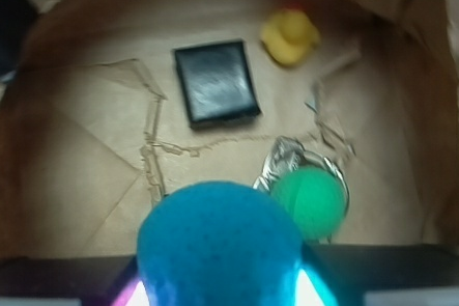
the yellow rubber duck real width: 36 millimetres
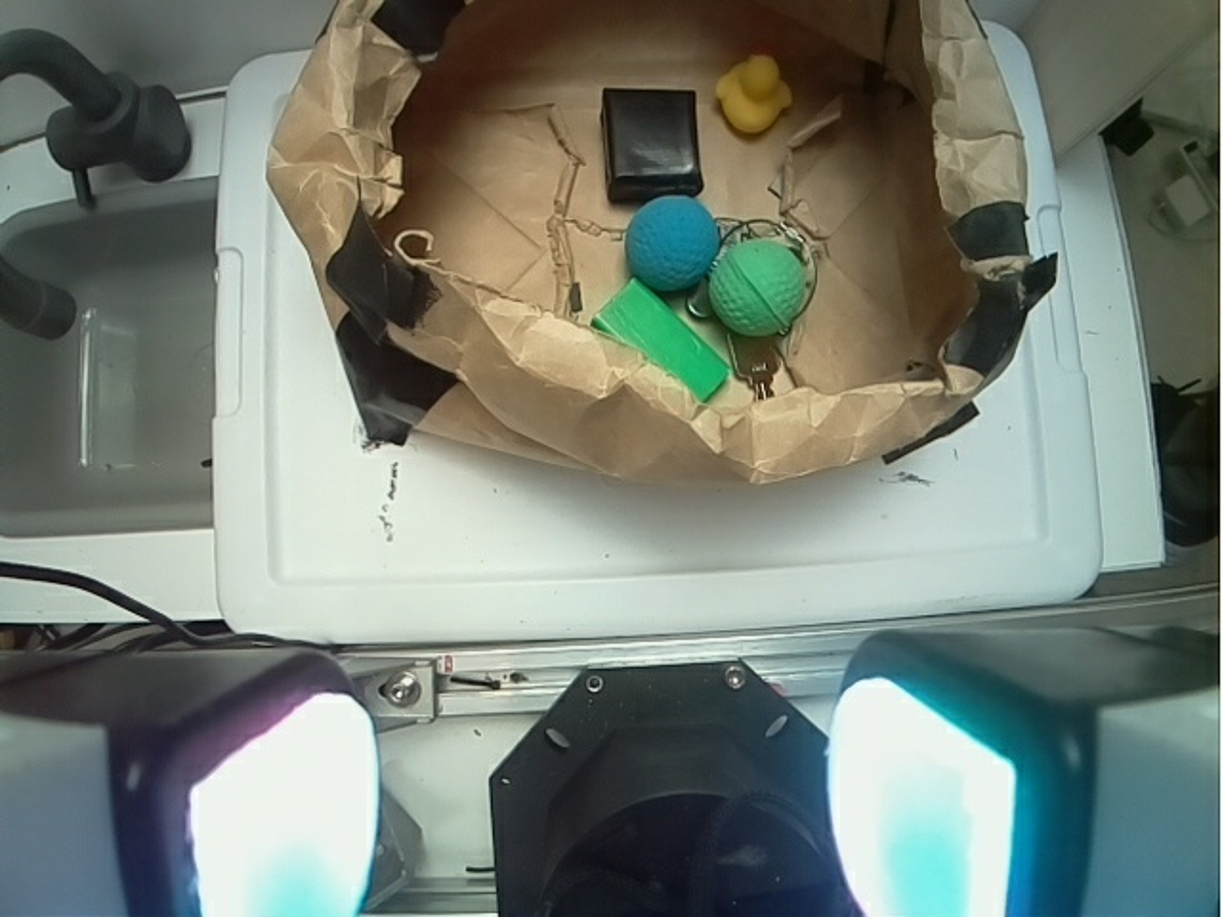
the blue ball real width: 41 millimetres
